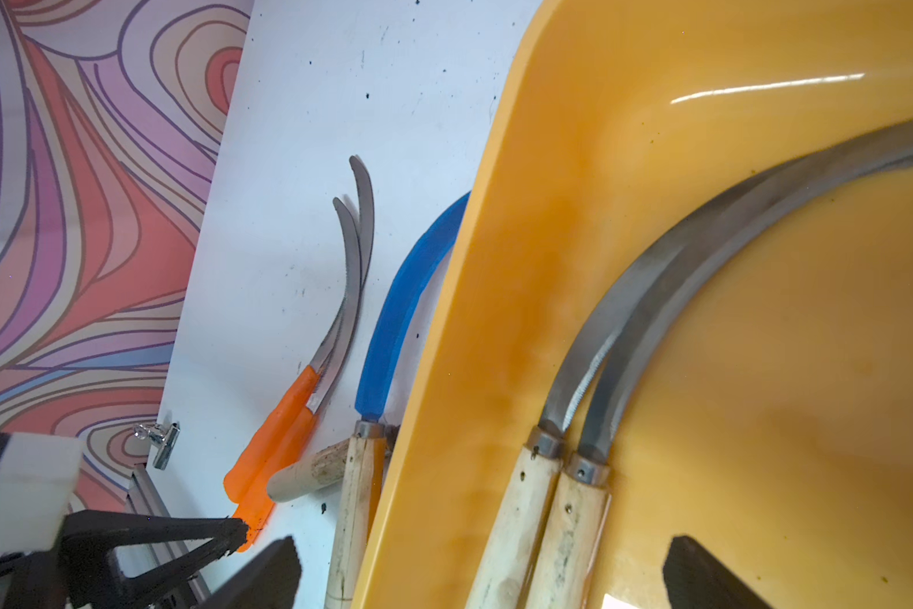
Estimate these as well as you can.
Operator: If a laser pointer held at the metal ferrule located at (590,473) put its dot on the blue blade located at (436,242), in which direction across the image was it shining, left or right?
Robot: Left
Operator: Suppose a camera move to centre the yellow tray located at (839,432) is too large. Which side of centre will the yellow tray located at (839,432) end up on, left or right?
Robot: Left
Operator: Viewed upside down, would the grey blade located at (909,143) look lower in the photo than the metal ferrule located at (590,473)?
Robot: Yes
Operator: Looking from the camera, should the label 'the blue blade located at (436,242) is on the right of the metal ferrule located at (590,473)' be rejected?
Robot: Yes
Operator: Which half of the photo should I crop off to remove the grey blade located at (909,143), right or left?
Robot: Right
